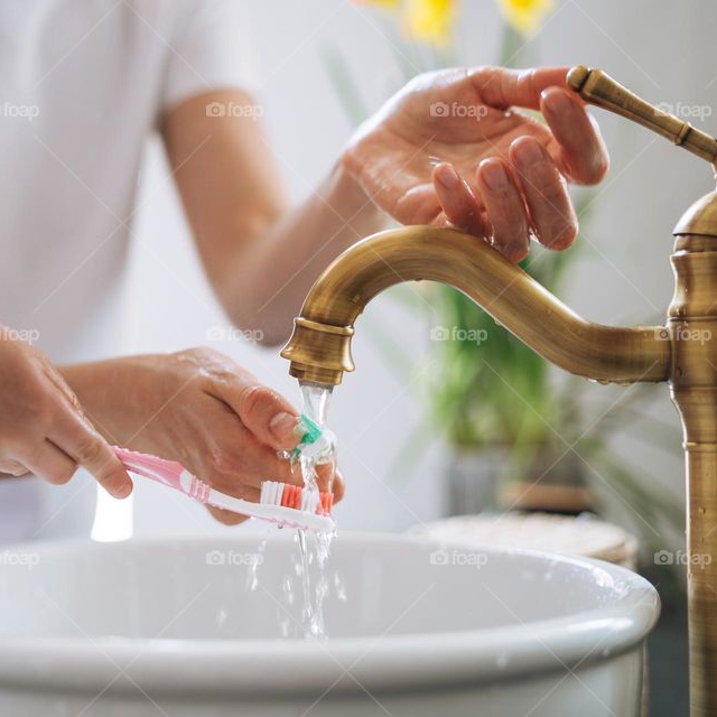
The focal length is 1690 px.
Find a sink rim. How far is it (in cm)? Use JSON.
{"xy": [241, 657], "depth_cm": 69.8}
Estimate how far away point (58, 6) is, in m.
1.33
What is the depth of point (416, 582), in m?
0.94
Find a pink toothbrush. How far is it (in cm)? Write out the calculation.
Position in the image: (270, 503)
Endpoints: (115, 454), (335, 523)
Span in the image = √((335 − 115)² + (523 − 454)²) = 231 px
Real span ≈ 12.6 cm
Distance from the camera = focal length × real span ÷ span in the image = 1690 × 12.6 ÷ 231 = 92.2 cm
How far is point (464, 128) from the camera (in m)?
0.98
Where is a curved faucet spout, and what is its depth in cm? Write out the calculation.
Position in the image: (482, 287)
Endpoints: (314, 287), (667, 337)
Span in the image = √((667 − 314)² + (337 − 287)²) = 357 px
Real span ≈ 17.4 cm
Distance from the camera = focal length × real span ÷ span in the image = 1690 × 17.4 ÷ 357 = 82.4 cm
